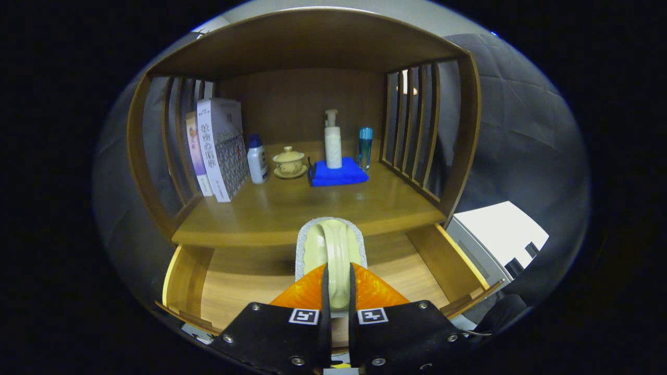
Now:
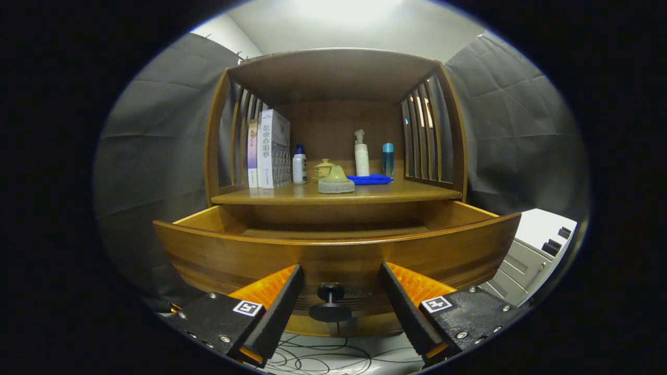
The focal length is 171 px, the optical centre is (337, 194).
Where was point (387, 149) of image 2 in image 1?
[365, 135]
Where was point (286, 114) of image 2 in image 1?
[236, 91]
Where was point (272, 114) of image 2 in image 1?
[211, 107]
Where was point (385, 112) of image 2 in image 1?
[365, 83]
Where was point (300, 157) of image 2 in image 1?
[256, 152]
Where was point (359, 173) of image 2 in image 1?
[330, 162]
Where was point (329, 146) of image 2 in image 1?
[292, 125]
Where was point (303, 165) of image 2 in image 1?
[261, 161]
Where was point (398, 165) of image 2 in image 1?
[374, 147]
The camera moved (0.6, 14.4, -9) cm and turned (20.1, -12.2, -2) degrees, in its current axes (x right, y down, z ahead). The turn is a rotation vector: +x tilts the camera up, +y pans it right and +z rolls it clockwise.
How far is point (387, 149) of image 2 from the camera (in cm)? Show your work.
Same point in image 1: (365, 135)
Lens distortion: too large to triangulate
Estimated depth ≈ 50.3 cm
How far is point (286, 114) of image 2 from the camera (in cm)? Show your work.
Same point in image 1: (236, 91)
Lens distortion: too large to triangulate
Estimated depth ≈ 57.9 cm
